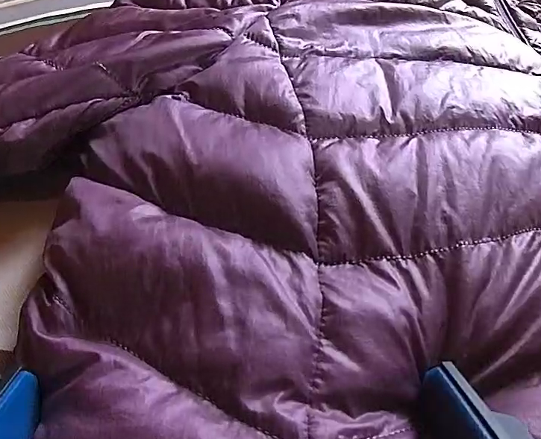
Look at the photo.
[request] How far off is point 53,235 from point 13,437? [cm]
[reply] 6 cm
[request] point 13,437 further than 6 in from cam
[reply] No
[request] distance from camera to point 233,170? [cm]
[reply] 13 cm
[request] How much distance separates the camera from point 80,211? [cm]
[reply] 12 cm
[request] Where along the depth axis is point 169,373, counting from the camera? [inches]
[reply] 4 in
